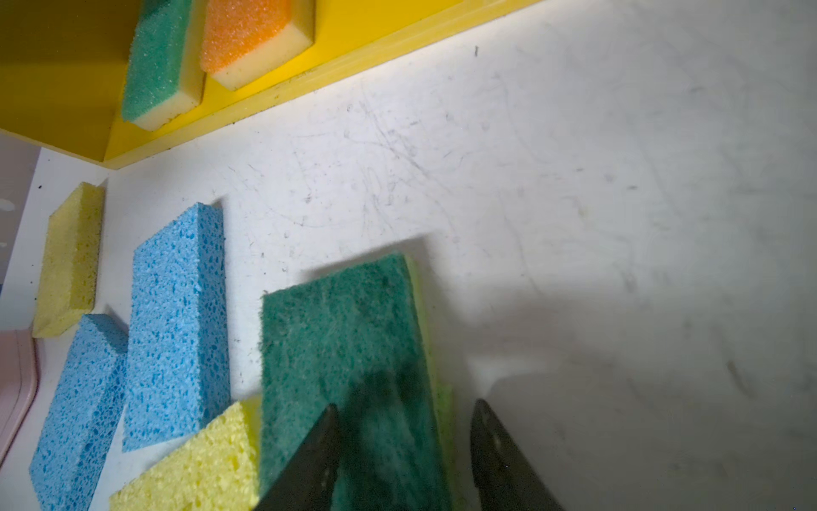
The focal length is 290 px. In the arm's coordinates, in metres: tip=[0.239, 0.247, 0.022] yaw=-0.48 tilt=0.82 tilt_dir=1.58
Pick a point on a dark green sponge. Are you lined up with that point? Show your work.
Dark green sponge: at (345, 337)
Where the gripper would land, going straight down: (404, 415)
Gap right in the image ≈ -0.020 m
Gap up in the image ≈ 0.023 m
Image right, in the arm's axes = (cos(yaw), sin(yaw)) = (cos(-0.48), sin(-0.48)) = (0.887, -0.462)
Image up, in the arm's axes = (-sin(yaw), cos(yaw)) = (0.462, 0.887)
Move = gap right × image right + gap up × image up = -0.020 × (0.887, -0.462) + 0.023 × (0.462, 0.887) = (-0.007, 0.030) m
New position = tip + move = (0.239, 0.247) + (-0.007, 0.030) = (0.232, 0.277) m
Length of the move = √((-0.007)² + 0.030²) = 0.031 m
Lined up (within 0.02 m)? 0.031 ≥ 0.02, so no
